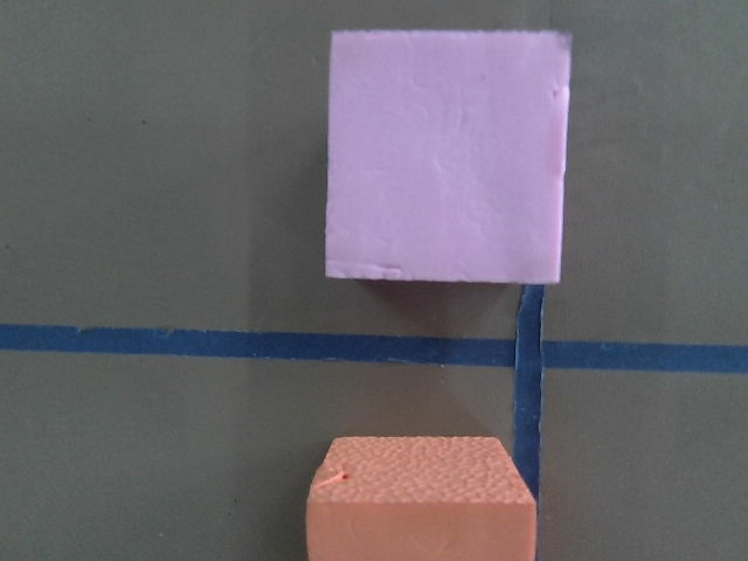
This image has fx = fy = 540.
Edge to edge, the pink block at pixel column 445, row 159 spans 0.06 m.
